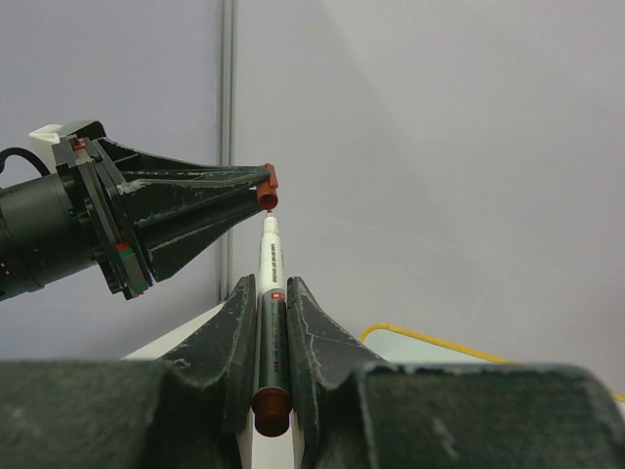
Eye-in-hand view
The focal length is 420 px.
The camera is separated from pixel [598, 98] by 62 cm.
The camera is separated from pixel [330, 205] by 86 cm.
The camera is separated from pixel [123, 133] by 71 cm.
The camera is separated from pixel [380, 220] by 82 cm.
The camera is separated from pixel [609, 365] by 70 cm.
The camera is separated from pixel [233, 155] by 95 cm.
